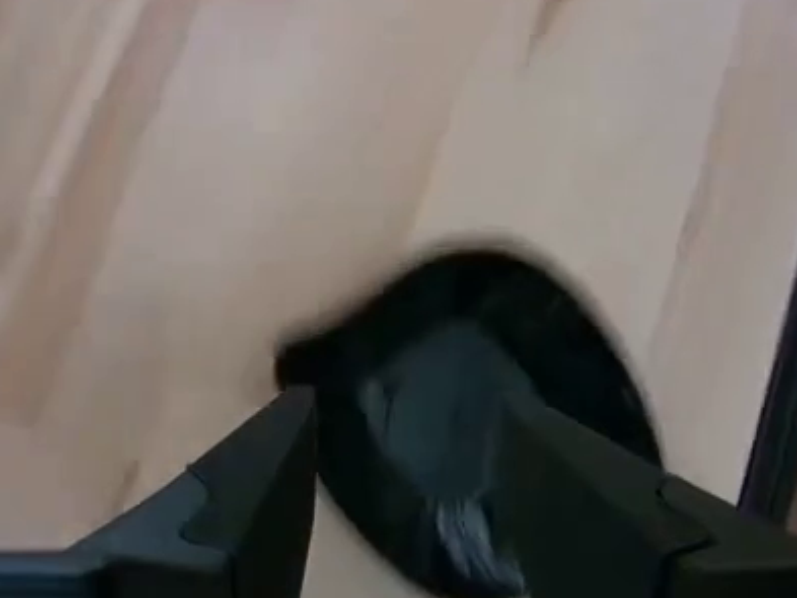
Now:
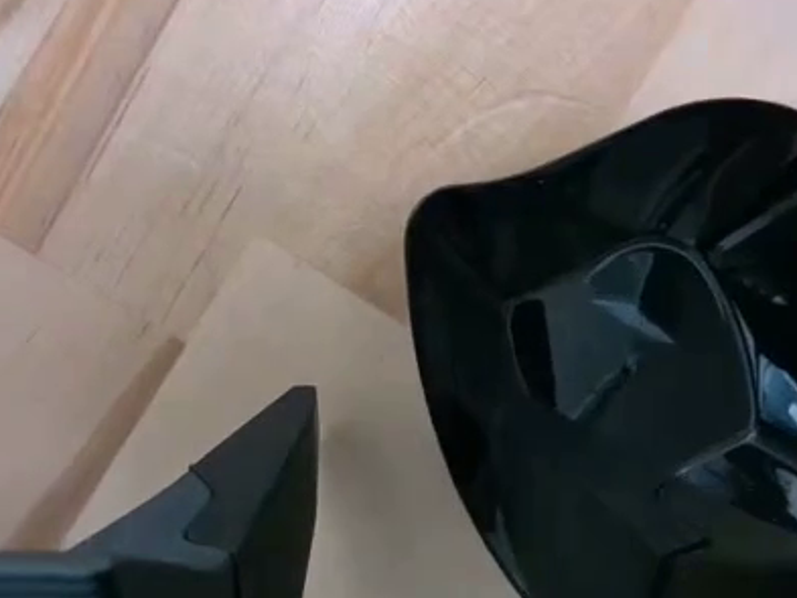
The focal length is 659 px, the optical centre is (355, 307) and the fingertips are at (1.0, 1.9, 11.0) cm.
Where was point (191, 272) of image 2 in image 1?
[138, 416]
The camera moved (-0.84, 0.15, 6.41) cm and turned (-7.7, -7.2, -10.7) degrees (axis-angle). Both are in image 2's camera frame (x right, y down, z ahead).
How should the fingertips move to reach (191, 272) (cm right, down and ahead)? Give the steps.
Match in image 1: (138, 416)
Lens distortion: small, but the point shifts too little to triangulate reliably
Depth by eye: about 11.1 cm
Right of the camera = (x - centre x) * depth / focal length = (191 - 355) * 11.1 / 659 = -2.8 cm
Down from the camera = (y - centre y) * depth / focal length = (272 - 307) * 11.1 / 659 = -0.6 cm
Offset = (right, down, depth) - fingertips = (-2.8, -0.6, 11.1) - (1.0, 1.9, 11.0) = (-3.8, -2.5, 0.1) cm
Would closing now pinch that exact spot? no
